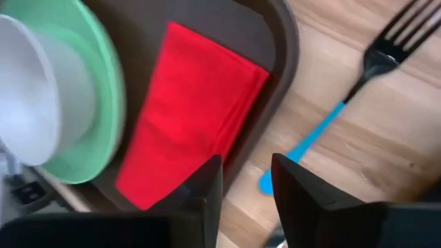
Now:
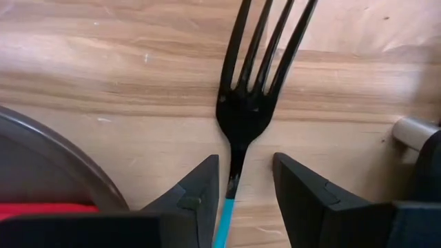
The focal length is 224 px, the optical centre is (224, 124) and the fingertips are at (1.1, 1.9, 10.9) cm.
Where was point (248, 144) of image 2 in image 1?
[372, 75]
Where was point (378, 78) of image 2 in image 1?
out of view
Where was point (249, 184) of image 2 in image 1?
[358, 106]
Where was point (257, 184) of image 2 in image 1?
[362, 109]
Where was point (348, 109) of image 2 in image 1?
out of view
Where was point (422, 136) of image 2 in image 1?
out of view
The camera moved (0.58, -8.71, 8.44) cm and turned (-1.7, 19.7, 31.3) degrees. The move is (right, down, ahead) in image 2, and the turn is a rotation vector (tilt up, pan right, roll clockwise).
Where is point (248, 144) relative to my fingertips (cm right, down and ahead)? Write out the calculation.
Match in image 1: (372, 75)
Lens distortion: small
Corrected for the turn = (372, 75) rotated by (1.7, -19.7, -31.3) degrees = (242, 32)
Disparity in y = 32 - 144 = -112 px
Pixels from centre = 32 - 124 = -92 px
Depth = (focal length * move down - pixels from centre * move ahead) / disparity = (224 * (-8.71) - (-92) * 8.44) / (-112) = (-1951.04 - (-776.48)) / (-112) = -1174.56 / (-112) = 10.5 cm
Right of the camera = (x - centre x) * depth / focal length = (248 - 224) * 10.5 / 224 = 1.1 cm
Down from the camera = (y - centre y) * depth / focal length = (144 - 124) * 10.5 / 224 = 0.9 cm
From the fingertips = (right, down, depth) - fingertips = (1.1, 0.9, 10.5) - (1.1, 1.9, 10.9) = (0.0, -1.0, -0.4) cm
If I closed now, would that point be between the fingertips? maybe
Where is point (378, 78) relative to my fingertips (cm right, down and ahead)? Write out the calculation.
Match in image 1: out of view, so can't triangulate
Depth ≈ 9.8 cm
Right of the camera = (x - centre x) * depth / focal length = (378 - 224) * 9.8 / 224 = 6.7 cm
Down from the camera = (y - centre y) * depth / focal length = (78 - 124) * 9.8 / 224 = -2.0 cm
From the fingertips = (right, down, depth) - fingertips = (6.7, -2.0, 9.8) - (1.1, 1.9, 10.9) = (5.6, -3.9, -1.1) cm
If I closed now, would that point be between the fingertips? no
